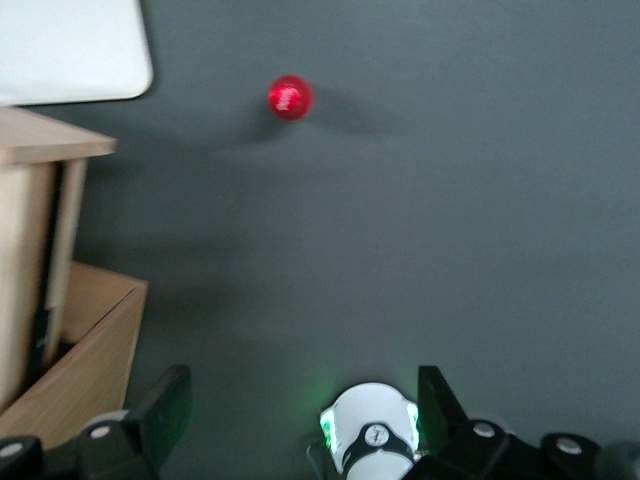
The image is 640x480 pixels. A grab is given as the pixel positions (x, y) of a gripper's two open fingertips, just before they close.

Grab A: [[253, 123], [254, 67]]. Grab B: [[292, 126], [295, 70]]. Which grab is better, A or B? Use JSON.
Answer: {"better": "B", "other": "misses"}

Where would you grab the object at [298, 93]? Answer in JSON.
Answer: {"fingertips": [[276, 124], [304, 71]]}

